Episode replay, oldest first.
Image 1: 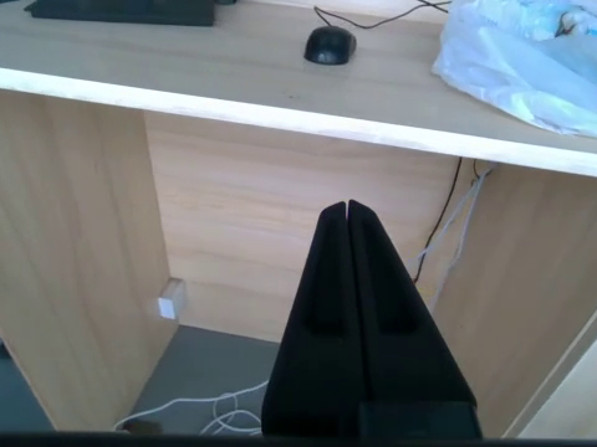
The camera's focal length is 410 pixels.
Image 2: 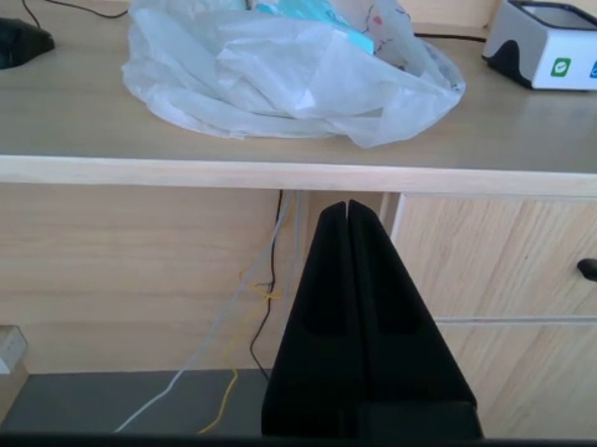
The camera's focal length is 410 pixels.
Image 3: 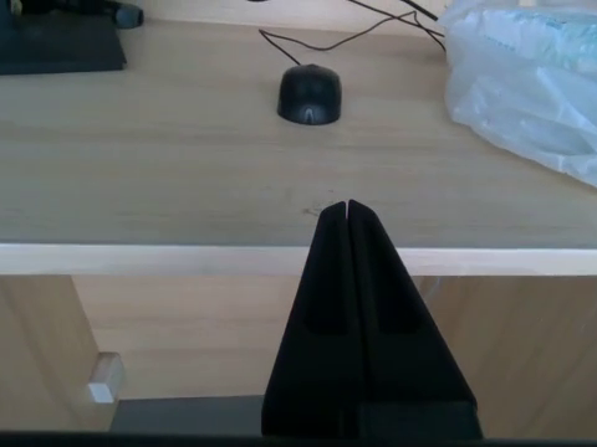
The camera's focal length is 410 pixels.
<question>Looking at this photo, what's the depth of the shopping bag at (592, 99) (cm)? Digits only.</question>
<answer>27.2</answer>
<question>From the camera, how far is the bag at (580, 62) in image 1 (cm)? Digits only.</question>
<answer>32.9</answer>
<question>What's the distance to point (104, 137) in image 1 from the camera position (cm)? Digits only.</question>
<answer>75.2</answer>
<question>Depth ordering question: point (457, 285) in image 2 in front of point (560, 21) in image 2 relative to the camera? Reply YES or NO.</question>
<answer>YES</answer>
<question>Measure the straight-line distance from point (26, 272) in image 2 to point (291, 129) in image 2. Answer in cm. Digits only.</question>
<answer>89.3</answer>
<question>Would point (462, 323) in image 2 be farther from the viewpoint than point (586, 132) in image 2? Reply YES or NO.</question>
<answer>YES</answer>
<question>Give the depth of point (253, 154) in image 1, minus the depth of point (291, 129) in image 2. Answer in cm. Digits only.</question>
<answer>60.4</answer>
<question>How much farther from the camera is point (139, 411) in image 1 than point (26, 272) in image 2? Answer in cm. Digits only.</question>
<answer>15.4</answer>
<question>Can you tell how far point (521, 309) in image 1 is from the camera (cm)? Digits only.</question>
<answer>57.7</answer>
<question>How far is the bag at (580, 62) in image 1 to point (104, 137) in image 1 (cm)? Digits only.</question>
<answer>72.9</answer>
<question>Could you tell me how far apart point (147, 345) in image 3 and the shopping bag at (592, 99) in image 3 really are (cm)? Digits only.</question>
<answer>94.8</answer>
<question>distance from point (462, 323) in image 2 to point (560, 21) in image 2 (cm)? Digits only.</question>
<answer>33.4</answer>
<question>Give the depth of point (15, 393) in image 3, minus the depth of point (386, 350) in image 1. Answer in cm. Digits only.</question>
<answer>54.5</answer>
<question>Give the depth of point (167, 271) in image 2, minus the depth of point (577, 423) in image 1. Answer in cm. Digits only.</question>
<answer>43.1</answer>
